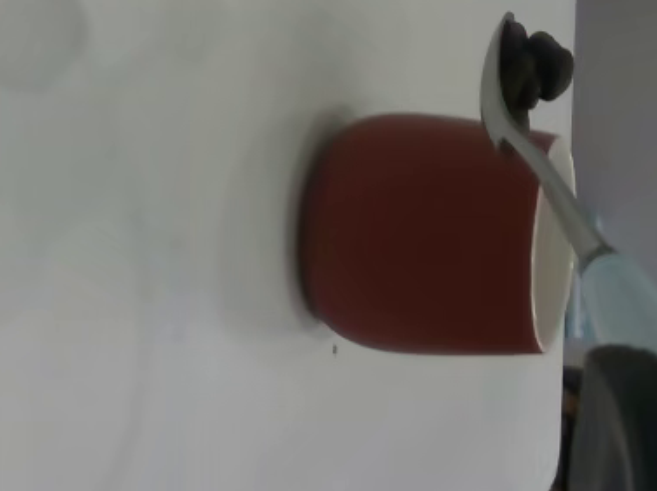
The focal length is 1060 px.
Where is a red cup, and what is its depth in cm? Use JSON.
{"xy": [434, 249], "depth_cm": 36.1}
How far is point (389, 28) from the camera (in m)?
0.479
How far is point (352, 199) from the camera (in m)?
0.376
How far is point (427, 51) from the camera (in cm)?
53.2
